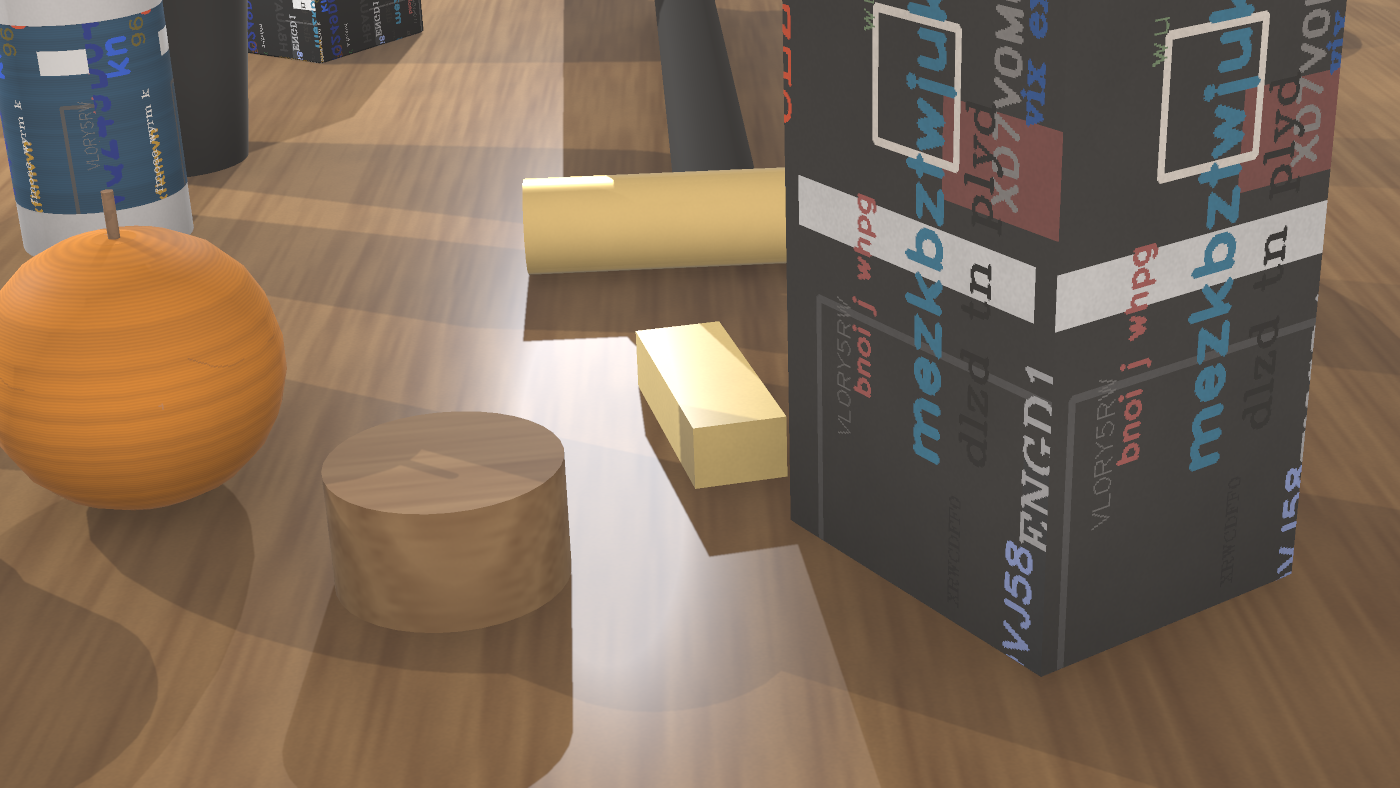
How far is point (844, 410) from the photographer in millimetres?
384

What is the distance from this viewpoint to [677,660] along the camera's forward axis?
1.189 ft

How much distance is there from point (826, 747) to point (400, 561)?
89mm

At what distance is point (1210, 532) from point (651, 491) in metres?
0.122

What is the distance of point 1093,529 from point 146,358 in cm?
18.8

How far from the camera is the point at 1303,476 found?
42.4 cm

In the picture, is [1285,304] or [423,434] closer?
[1285,304]

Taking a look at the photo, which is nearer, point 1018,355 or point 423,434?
point 1018,355

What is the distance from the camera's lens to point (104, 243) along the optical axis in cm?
41.0

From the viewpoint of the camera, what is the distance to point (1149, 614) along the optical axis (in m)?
0.363

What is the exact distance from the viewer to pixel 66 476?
40.3cm

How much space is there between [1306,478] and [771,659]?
0.135 meters

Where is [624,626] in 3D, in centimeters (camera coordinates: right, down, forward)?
(-1.4, 4.4, 37.4)

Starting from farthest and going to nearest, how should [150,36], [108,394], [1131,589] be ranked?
1. [150,36]
2. [108,394]
3. [1131,589]

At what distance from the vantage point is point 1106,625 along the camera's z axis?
0.357 m

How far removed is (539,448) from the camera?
390 millimetres

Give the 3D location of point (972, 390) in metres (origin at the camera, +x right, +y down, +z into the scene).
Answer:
(0.048, -0.001, 0.348)
